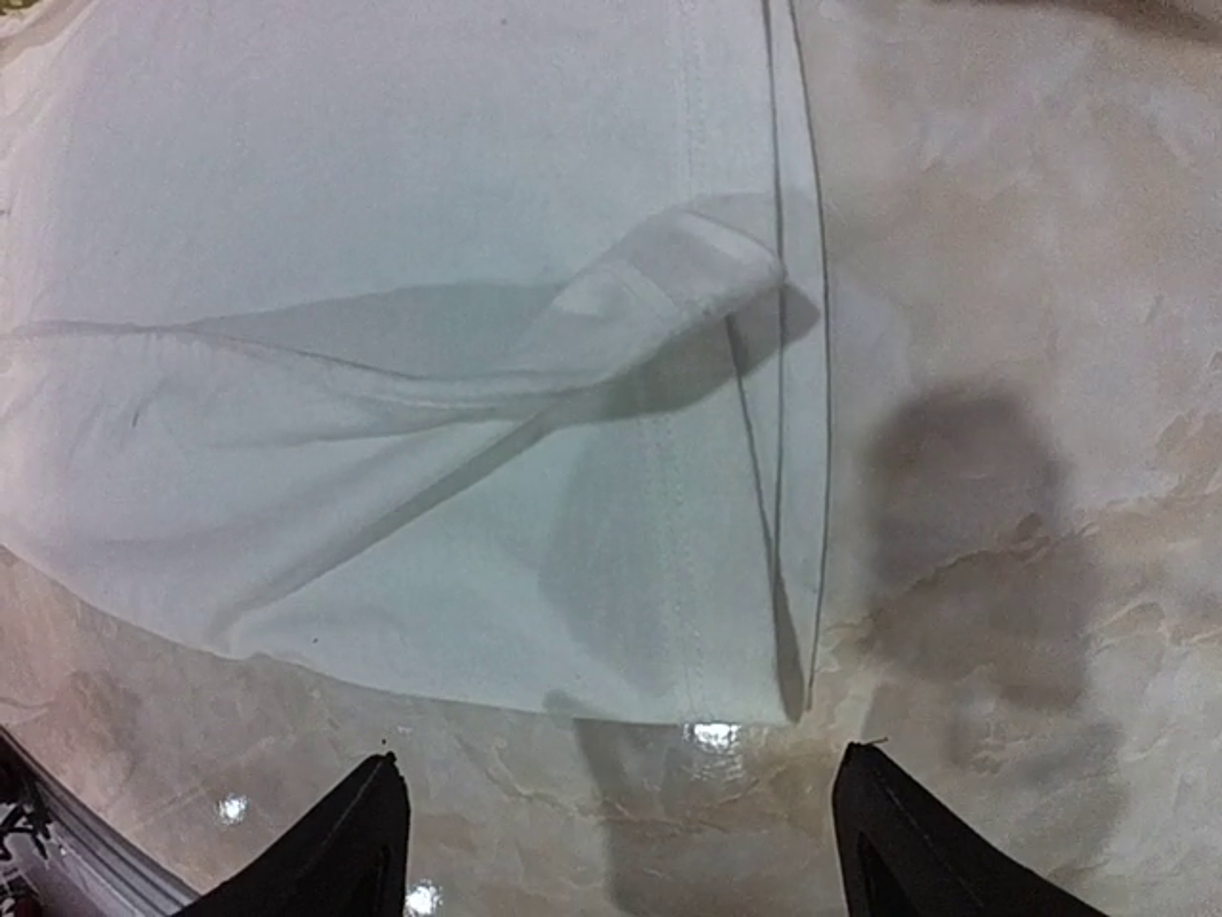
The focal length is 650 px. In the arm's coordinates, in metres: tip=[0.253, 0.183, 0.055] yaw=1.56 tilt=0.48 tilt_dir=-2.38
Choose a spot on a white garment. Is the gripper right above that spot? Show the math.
White garment: pixel (384, 400)
Where the gripper would land: (694, 676)
Error right in the image ~ -0.079 m
Error up in the image ~ 0.062 m
Image right, in the arm's axes = (cos(yaw), sin(yaw)) = (cos(1.56), sin(1.56)) = (0.011, 1.000)
Image up, in the arm's axes = (-sin(yaw), cos(yaw)) = (-1.000, 0.011)
Move = error right * image right + error up * image up = -0.079 * (0.011, 1.000) + 0.062 * (-1.000, 0.011) = (-0.063, -0.078) m
Target = tip + move = (0.253, 0.183) + (-0.063, -0.078) = (0.190, 0.105) m
Length of the move = sqrt((-0.063)**2 + (-0.078)**2) = 0.100 m
Lined up (within 0.02 m)? 0.100 >= 0.02, so no
